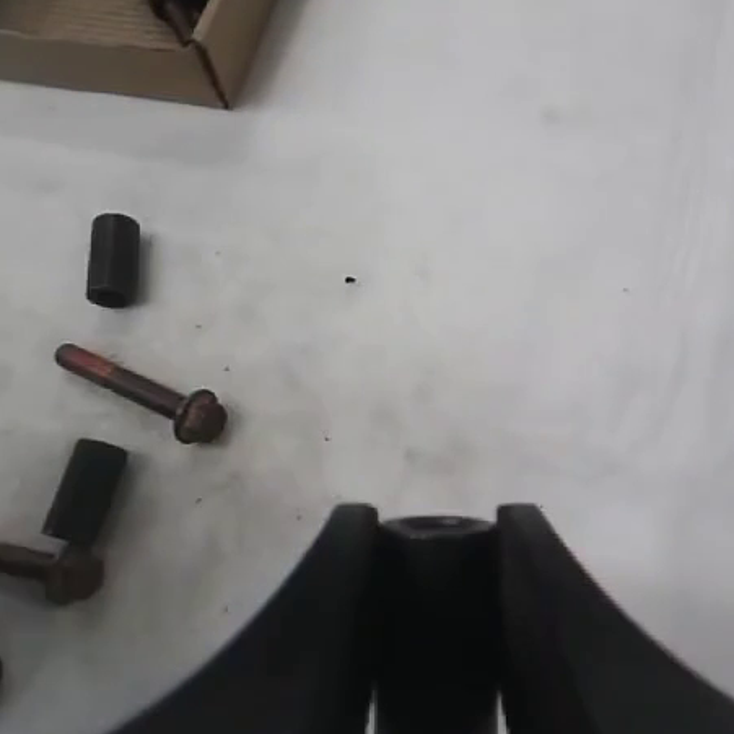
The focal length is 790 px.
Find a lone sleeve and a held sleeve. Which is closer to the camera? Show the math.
Lone sleeve: at (113, 257), depth ≈ 31.2 cm
Held sleeve: at (436, 624), depth ≈ 10.2 cm
Depths: 10.2 < 31.2
Answer: held sleeve
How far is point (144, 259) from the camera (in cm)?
32.8
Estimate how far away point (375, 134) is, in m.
0.339
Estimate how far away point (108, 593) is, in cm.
27.5
